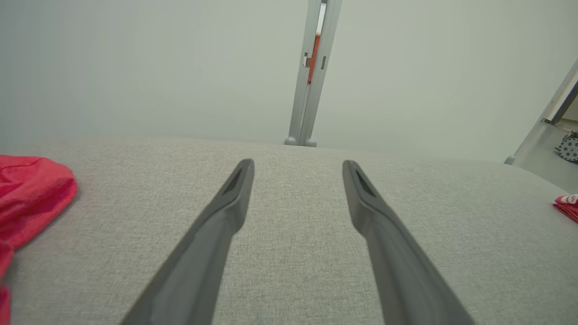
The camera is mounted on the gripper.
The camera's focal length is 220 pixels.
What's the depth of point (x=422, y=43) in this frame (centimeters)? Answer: About 62.3 centimeters from the camera.
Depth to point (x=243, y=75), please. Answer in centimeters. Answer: 61.1 centimeters or so.
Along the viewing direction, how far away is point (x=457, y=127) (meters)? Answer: The depth is 0.796 meters.
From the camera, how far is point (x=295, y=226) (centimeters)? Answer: 23.1 centimeters, roughly.
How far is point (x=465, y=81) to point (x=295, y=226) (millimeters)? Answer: About 808 millimeters.
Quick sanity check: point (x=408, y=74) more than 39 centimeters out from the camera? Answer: Yep.
